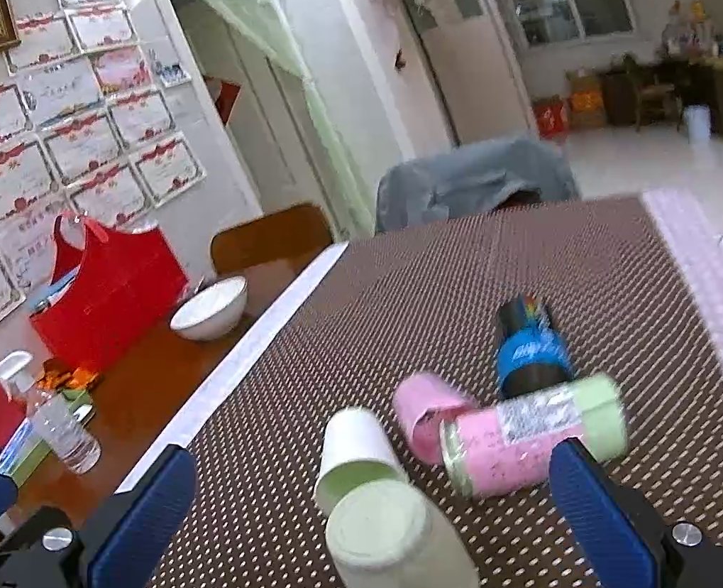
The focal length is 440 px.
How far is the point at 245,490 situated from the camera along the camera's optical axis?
0.404m

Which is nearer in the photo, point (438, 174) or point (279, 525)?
point (279, 525)

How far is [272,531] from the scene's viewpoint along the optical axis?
343mm

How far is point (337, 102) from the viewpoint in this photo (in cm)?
235.2

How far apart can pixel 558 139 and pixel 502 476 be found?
457.6 cm

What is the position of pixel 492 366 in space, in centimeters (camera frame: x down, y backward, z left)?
(7.4, -43.8, -13.6)

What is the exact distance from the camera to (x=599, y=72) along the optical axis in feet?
12.280

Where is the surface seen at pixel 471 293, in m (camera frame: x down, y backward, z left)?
(-0.002, -0.576, -0.147)

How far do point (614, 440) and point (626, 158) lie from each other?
136.43 inches

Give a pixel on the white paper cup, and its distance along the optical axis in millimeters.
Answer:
(353,462), 302 millimeters

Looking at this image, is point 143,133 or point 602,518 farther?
point 143,133

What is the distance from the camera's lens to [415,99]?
2775mm

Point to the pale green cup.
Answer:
(403, 565)

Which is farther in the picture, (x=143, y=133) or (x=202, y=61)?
(x=202, y=61)

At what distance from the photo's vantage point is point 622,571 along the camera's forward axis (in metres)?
0.064

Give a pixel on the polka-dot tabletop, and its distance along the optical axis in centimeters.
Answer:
(257, 523), 35.8 centimeters

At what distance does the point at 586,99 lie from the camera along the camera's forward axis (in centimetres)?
393.4

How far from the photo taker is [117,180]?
118.7cm

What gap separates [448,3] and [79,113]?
10.636 ft

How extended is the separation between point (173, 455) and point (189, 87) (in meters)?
1.752
